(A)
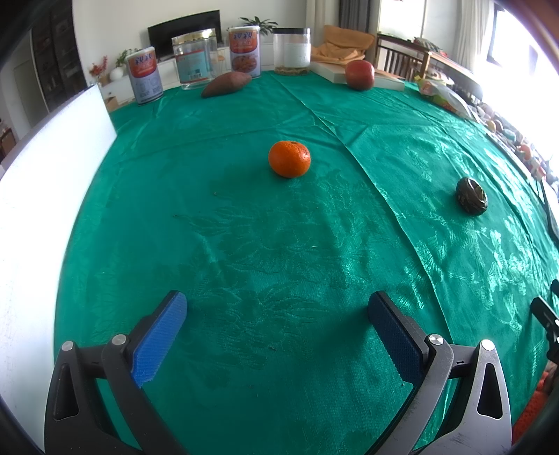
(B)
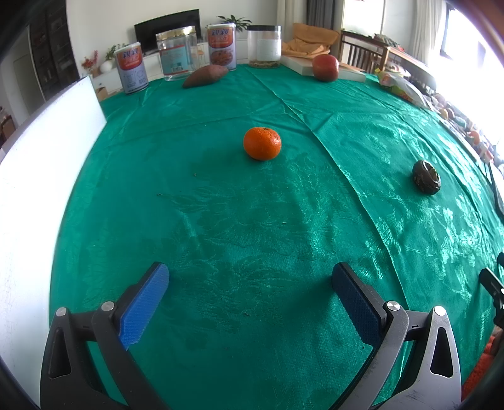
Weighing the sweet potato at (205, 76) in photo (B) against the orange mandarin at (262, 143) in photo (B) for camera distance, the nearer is the orange mandarin.
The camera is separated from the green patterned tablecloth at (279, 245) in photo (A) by 13 centimetres.
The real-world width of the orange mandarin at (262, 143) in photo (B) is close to 3 centimetres.
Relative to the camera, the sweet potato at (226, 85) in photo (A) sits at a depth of 29 centimetres.
